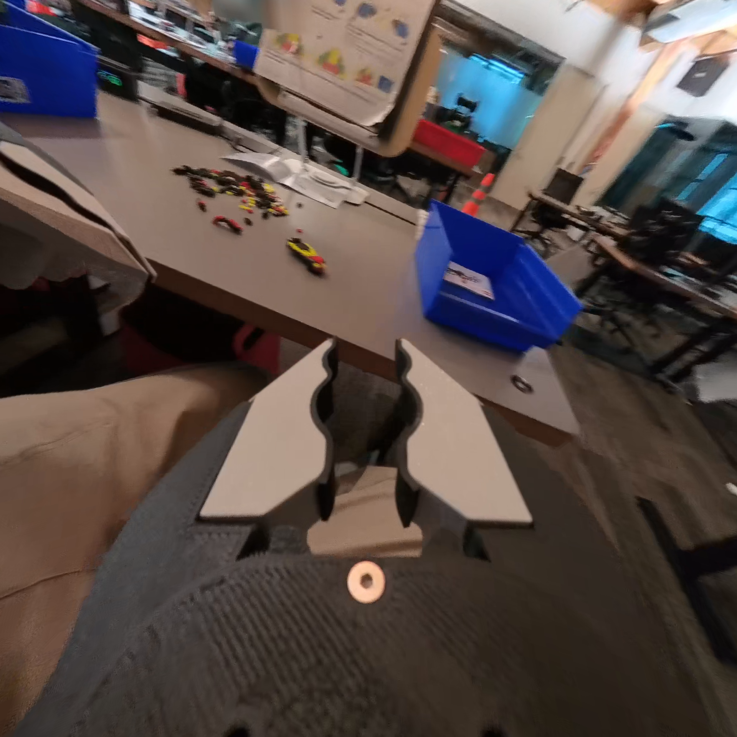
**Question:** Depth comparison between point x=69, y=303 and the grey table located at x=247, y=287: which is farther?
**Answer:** Point x=69, y=303 is deeper.

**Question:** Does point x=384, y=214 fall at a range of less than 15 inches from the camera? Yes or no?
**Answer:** No

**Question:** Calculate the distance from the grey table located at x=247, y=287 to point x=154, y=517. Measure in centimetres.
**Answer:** About 34.6 centimetres.

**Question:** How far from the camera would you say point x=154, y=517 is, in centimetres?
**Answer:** Roughly 6.3 centimetres from the viewpoint.

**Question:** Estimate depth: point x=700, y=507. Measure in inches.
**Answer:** Roughly 61.6 inches from the viewpoint.

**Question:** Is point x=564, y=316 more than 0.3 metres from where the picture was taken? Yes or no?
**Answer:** Yes

